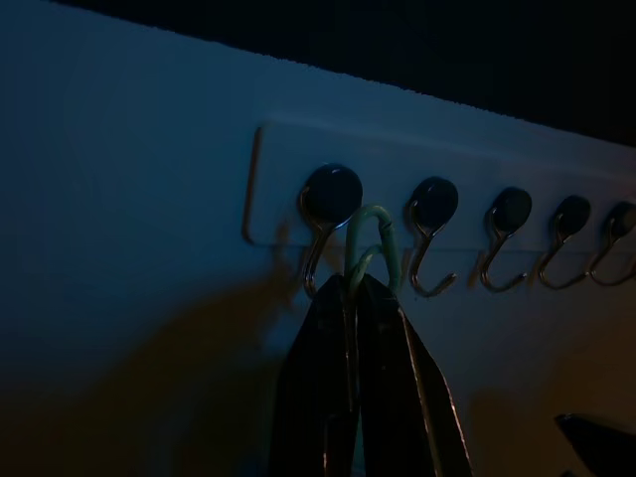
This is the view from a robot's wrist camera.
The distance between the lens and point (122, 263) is 11.0 centimeters.
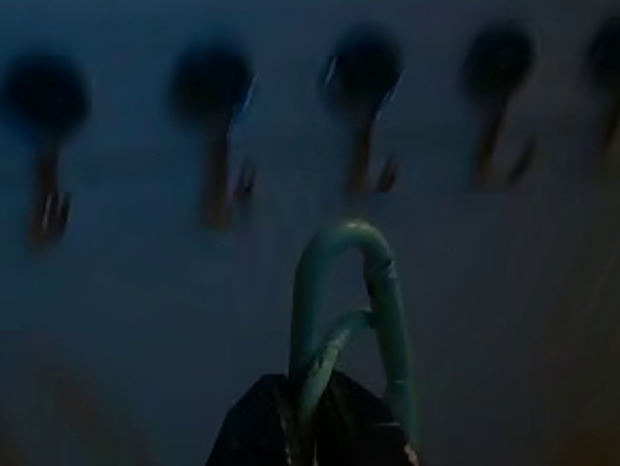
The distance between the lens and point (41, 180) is 19.4 centimeters.
